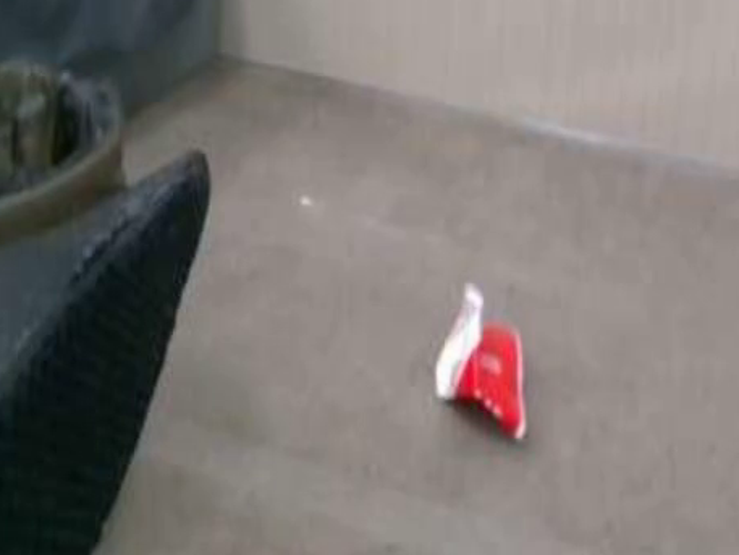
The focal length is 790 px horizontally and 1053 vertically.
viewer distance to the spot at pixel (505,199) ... 1224 mm
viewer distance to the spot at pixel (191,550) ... 679 mm
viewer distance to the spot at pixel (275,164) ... 1263 mm
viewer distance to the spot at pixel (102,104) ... 649 mm
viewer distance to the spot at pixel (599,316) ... 991 mm
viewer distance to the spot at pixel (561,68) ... 1425 mm
